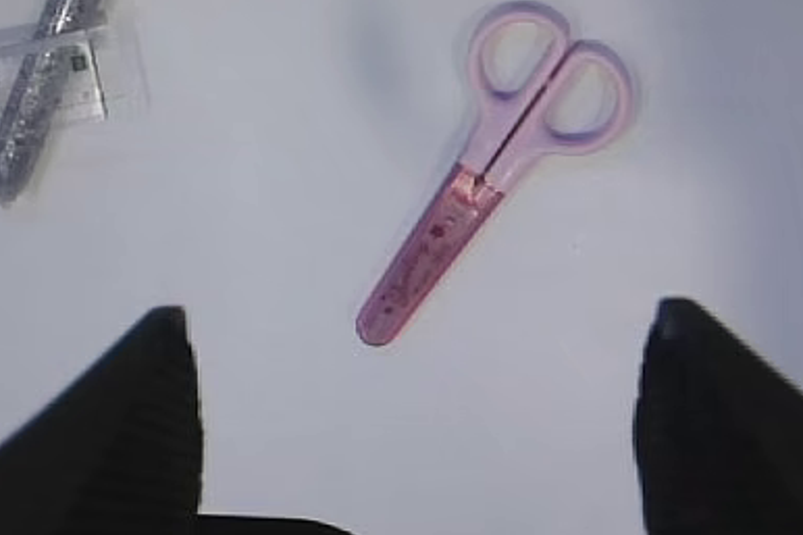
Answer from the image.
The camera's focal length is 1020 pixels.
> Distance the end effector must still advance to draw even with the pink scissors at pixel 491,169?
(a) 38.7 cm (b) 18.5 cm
b
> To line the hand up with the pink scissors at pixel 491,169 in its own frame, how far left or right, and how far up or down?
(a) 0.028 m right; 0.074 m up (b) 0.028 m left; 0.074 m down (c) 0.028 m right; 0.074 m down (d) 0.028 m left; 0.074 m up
c
